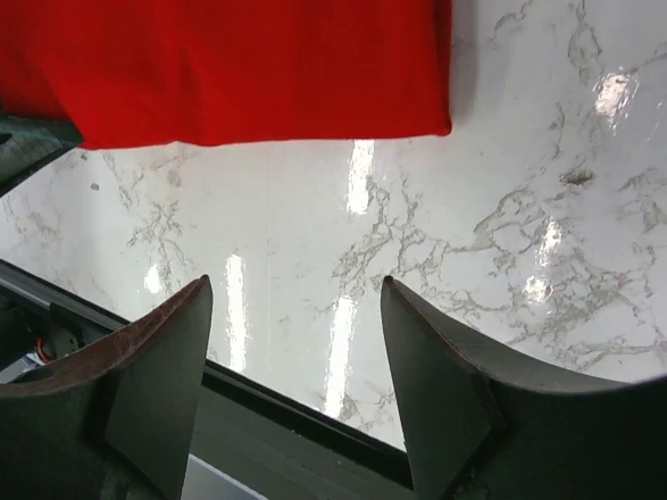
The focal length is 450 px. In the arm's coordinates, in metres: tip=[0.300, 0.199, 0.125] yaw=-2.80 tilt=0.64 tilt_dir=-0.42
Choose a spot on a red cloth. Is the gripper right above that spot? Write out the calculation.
Red cloth: pixel (208, 50)
Where the gripper would land: (397, 187)
Gap right in the image ~ -0.085 m
Gap up in the image ~ 0.069 m
Image right, in the arm's axes = (cos(yaw), sin(yaw)) = (cos(-2.80), sin(-2.80)) = (-0.942, -0.335)
Image up, in the arm's axes = (-sin(yaw), cos(yaw)) = (0.335, -0.942)
Move = gap right * image right + gap up * image up = -0.085 * (-0.942, -0.335) + 0.069 * (0.335, -0.942) = (0.103, -0.037) m
New position = tip + move = (0.300, 0.199) + (0.103, -0.037) = (0.403, 0.162) m
Distance to move = sqrt(0.103**2 + (-0.037)**2) = 0.109 m
Lined up (within 0.02 m)? 0.109 >= 0.02, so no
